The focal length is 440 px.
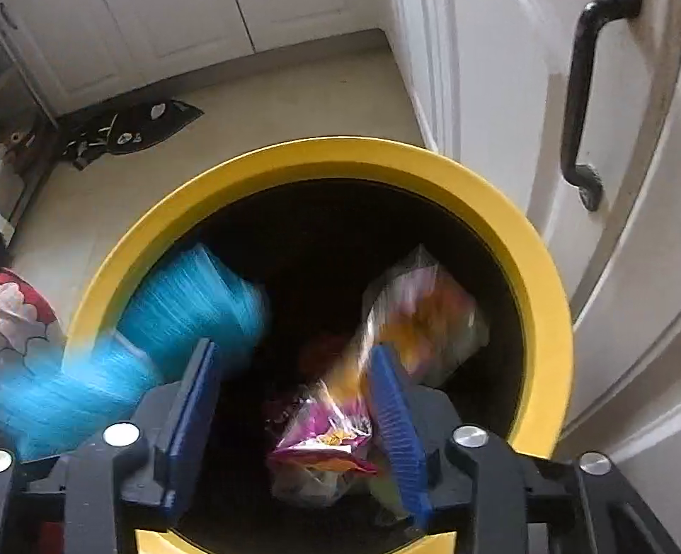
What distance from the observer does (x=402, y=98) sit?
44.22 inches

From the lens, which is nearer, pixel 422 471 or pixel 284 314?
pixel 422 471

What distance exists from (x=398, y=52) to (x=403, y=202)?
92.0cm

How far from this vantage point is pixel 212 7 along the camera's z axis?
111.2 cm

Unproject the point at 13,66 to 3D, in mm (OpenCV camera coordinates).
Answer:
(-1154, -739, 1085)

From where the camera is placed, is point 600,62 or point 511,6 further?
point 511,6

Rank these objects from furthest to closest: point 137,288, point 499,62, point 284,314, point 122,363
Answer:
point 284,314
point 499,62
point 137,288
point 122,363

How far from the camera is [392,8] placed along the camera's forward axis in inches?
33.68

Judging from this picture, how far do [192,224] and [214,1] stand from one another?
1181mm

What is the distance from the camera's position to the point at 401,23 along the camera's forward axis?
0.793m

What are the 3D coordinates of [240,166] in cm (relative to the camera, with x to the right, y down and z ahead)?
(-6.7, -7.4, 28.0)

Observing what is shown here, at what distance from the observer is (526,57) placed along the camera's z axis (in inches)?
9.20

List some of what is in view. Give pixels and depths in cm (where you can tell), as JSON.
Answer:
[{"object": "scrubber", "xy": [172, 333], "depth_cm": 22.7}, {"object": "white cabinet door", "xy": [498, 14], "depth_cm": 25.7}, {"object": "yellow bin", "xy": [540, 269], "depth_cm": 19.5}, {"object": "colourful snack wrapper", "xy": [413, 312]}]

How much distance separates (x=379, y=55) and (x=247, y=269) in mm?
1199

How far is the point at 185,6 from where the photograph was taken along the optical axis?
3.582ft

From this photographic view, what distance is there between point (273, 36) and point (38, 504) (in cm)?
142.9

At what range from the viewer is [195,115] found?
129.3cm

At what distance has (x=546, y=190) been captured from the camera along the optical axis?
0.260 m
